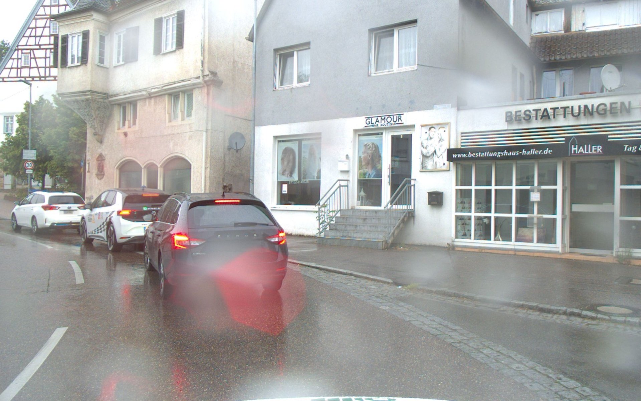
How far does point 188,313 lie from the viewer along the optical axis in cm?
694

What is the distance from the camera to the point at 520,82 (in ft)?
68.7

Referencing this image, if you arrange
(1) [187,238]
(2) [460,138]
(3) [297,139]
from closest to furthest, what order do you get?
(1) [187,238], (2) [460,138], (3) [297,139]

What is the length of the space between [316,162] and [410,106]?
382 centimetres

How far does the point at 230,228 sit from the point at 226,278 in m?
0.64

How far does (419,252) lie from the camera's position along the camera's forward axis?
50.1 feet

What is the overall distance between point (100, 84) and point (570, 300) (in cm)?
2286

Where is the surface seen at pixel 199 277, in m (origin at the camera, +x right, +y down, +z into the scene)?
(-1.64, 0.99, 7.00)

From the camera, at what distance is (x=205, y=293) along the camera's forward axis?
706cm

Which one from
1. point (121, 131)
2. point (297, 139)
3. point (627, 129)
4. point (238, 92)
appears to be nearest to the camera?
point (627, 129)

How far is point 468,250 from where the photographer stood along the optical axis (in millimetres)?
14011

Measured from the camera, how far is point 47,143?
3530 cm

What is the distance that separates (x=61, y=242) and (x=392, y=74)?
12.4 meters

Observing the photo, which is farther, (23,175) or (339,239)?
(23,175)

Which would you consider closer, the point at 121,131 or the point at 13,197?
the point at 121,131

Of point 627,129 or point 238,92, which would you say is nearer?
point 627,129

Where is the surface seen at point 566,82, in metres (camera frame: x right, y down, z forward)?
(10.00, -4.55, 22.40)

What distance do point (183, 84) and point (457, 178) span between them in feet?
40.7

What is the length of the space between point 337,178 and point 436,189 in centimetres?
337

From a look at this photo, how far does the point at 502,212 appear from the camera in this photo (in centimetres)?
1365

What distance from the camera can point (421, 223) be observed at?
50.2ft

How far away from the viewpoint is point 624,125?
12524 mm

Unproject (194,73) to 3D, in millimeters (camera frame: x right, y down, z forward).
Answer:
(-5142, -4619, 21183)
